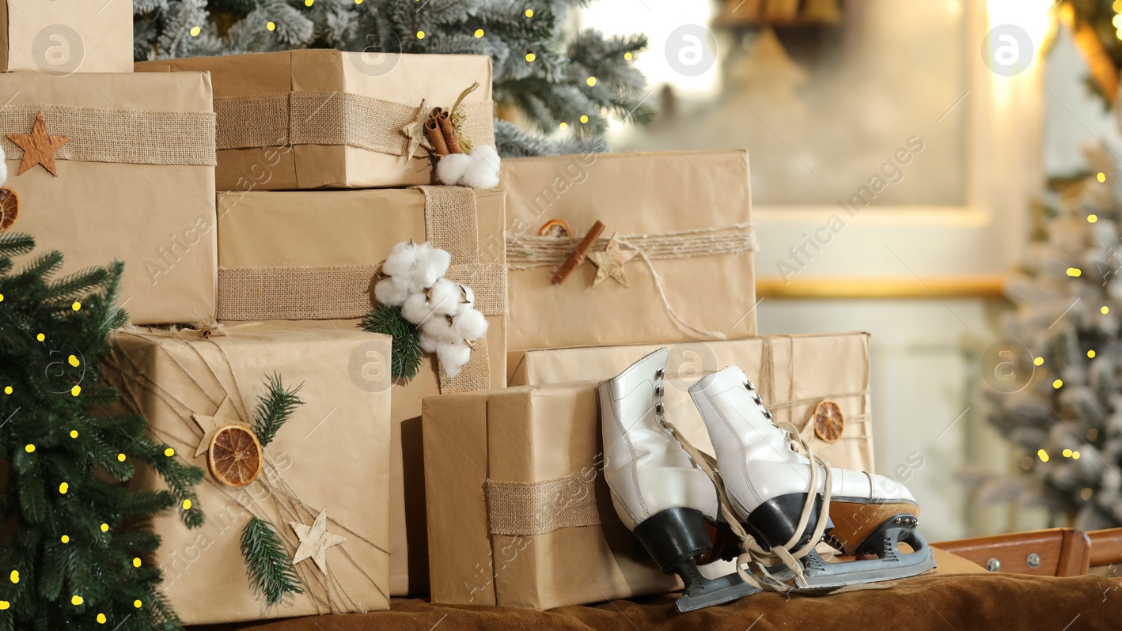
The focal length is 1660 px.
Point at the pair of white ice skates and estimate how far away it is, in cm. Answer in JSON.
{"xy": [746, 495], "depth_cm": 186.0}
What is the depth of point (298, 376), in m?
1.890
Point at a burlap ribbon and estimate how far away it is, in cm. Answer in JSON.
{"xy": [361, 280], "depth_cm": 207.5}
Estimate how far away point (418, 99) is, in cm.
217.7
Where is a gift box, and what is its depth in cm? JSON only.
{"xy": [340, 285], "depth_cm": 207.3}
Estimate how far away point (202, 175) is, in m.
2.026
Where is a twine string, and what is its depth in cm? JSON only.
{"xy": [646, 251], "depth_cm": 227.1}
